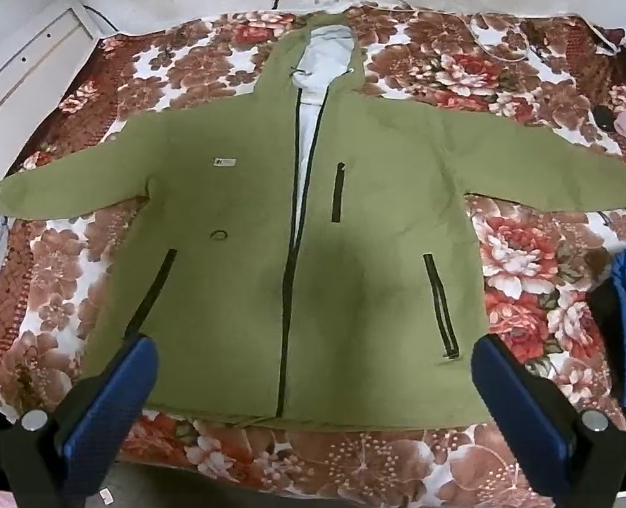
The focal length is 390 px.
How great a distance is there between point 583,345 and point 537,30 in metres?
0.938

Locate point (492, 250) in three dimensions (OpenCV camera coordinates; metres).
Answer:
(0.317, -0.003, 0.636)

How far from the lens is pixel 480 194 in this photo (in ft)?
2.289

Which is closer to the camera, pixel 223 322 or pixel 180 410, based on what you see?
pixel 180 410

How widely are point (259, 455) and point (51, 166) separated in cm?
88.5

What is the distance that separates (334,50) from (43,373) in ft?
3.311

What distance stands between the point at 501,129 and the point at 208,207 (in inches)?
26.28

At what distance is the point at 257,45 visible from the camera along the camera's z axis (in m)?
1.015

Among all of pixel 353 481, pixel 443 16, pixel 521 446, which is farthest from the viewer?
pixel 443 16

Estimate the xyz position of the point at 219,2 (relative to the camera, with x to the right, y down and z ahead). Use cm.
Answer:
(-31.3, -82.4, 106.1)

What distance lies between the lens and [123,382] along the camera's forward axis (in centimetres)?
8.9

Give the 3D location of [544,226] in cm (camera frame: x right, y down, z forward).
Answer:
(44.6, -4.8, 65.2)

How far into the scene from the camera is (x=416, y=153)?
2.489ft

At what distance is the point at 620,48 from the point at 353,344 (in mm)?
1199

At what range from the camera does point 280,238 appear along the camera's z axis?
0.682 meters

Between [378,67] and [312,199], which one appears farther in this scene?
[378,67]

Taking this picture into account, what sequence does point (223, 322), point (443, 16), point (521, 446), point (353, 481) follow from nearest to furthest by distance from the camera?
point (521, 446)
point (353, 481)
point (223, 322)
point (443, 16)

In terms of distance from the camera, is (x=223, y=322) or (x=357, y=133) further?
(x=357, y=133)

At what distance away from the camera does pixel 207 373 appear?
0.548 meters

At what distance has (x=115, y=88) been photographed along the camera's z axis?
1.006m

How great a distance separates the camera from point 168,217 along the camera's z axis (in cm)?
71.7

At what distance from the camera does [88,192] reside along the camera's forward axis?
79.0cm

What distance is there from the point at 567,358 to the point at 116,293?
30.22 inches
